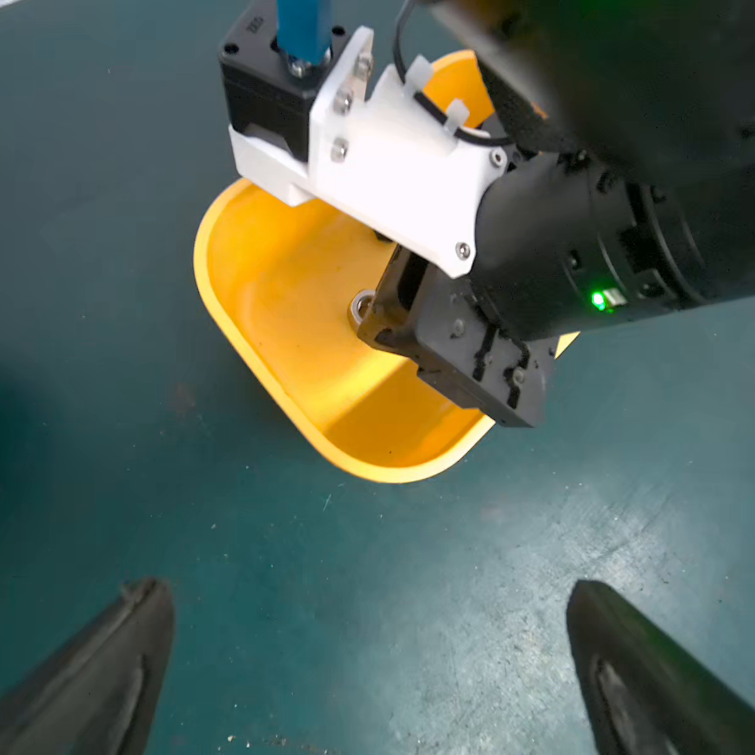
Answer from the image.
In the left-right direction, how far is the silver nut at pixel (341, 103) from the fingers in m? -> left by 0.008 meters
How much higher or lower than the tool line is the silver nut at pixel (341, 103), as seen by the wrist camera in m? -> up by 0.096 meters
how far do I still have to push forward to be even with the silver nut at pixel (341, 103)
Use m. -> roughly 0.073 meters
